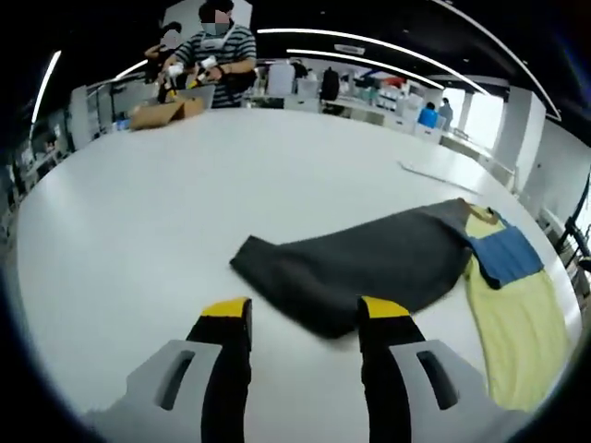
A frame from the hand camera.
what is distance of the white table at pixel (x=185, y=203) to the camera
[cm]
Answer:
23.6
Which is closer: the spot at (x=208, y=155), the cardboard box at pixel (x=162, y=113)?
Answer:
spot at (x=208, y=155)
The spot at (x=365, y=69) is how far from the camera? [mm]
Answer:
4337
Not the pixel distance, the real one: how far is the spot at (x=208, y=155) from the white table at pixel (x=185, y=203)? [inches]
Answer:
7.0
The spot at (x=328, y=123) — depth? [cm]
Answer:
70.6
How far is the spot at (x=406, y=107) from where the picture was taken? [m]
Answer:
1.841
